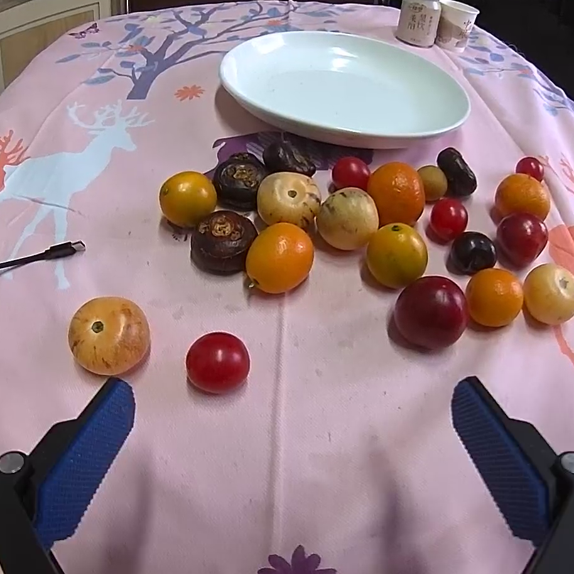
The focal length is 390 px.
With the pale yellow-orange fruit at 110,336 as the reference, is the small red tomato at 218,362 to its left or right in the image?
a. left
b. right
b
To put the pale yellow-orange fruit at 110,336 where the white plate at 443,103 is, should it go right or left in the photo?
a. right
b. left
a
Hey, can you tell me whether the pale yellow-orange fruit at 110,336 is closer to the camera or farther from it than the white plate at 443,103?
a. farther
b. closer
b
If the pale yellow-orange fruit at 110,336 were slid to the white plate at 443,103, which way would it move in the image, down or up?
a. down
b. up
b
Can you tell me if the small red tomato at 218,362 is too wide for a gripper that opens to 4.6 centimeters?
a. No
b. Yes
a
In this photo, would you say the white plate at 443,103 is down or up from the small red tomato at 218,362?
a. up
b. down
a
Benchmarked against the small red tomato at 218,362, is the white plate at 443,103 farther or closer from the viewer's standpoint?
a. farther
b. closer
a
